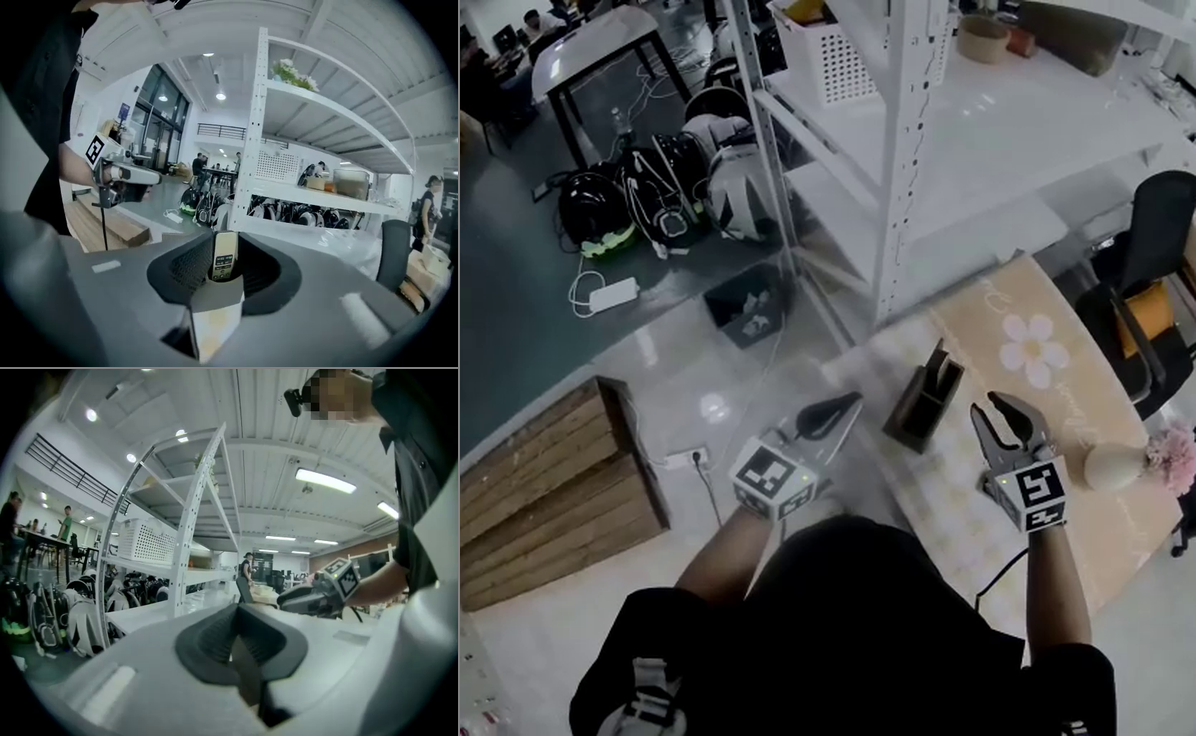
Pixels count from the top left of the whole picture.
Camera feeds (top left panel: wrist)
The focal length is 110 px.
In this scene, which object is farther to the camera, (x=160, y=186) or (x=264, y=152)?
(x=160, y=186)

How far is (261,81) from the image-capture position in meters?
0.34

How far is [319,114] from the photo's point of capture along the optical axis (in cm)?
42.2

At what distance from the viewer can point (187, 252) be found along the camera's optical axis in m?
0.07

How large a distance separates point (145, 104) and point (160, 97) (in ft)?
3.48

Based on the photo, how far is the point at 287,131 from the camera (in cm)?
76.6

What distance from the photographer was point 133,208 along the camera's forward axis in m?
1.28

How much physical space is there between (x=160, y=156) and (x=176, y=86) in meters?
3.46

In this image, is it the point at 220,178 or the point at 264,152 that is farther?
the point at 220,178

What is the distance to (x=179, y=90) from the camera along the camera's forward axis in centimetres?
421.5

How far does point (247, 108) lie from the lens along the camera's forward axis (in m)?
5.47

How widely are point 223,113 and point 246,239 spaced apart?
23.722ft

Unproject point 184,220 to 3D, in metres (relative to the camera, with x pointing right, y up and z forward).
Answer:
(-0.578, -0.538, 1.362)

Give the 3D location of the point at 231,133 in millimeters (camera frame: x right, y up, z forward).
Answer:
(249, 2654, 5859)

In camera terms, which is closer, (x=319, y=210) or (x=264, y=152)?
(x=264, y=152)

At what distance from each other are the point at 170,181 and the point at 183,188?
1056 mm

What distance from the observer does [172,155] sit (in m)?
5.36
